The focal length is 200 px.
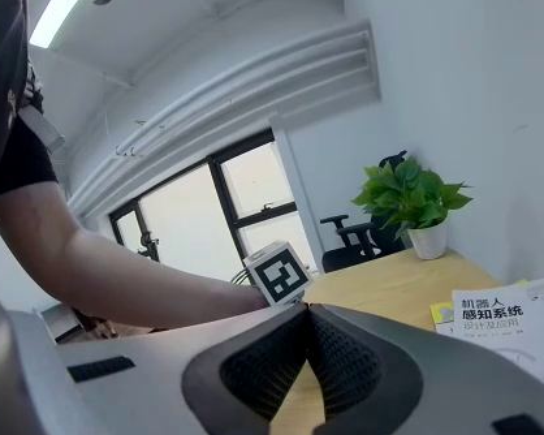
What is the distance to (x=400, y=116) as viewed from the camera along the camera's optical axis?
3.806 ft

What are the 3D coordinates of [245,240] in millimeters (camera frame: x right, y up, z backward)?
(-331, -279, -2449)

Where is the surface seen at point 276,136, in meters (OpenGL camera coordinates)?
(0.026, 0.771, -1.794)

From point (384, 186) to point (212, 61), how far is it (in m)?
2.209

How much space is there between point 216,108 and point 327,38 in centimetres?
116.8

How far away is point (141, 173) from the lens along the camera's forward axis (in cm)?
248.1

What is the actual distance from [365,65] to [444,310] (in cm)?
202.5

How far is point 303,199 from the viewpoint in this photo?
1814mm

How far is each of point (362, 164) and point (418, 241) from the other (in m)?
1.362

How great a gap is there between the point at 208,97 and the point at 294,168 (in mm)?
983

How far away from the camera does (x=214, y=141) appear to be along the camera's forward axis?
6.776 feet

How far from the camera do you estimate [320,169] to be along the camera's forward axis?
1.734 meters

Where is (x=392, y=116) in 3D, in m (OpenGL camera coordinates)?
(0.964, 0.848, -1.310)

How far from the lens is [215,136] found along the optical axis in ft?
6.728

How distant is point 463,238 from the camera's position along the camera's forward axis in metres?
0.770

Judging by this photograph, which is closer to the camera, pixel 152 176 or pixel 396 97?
pixel 396 97

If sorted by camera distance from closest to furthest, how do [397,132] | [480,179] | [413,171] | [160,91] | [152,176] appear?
[413,171]
[480,179]
[397,132]
[160,91]
[152,176]

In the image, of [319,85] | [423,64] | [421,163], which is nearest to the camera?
[423,64]

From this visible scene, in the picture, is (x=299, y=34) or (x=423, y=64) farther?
(x=299, y=34)

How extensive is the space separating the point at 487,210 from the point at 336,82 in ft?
5.386

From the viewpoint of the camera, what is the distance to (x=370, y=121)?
1.500m

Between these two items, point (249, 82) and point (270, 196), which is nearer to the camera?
point (249, 82)

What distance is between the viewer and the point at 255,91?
5.457 feet
